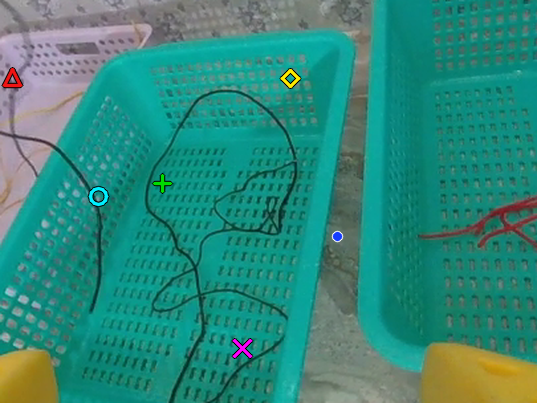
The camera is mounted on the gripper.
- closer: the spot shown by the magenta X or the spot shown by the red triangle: the spot shown by the magenta X
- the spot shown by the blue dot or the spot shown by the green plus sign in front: the spot shown by the blue dot
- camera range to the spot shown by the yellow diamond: 486 mm
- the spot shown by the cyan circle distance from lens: 490 mm
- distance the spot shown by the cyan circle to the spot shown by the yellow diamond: 214 mm
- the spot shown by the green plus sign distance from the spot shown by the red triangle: 325 mm
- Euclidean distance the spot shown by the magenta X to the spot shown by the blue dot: 123 mm
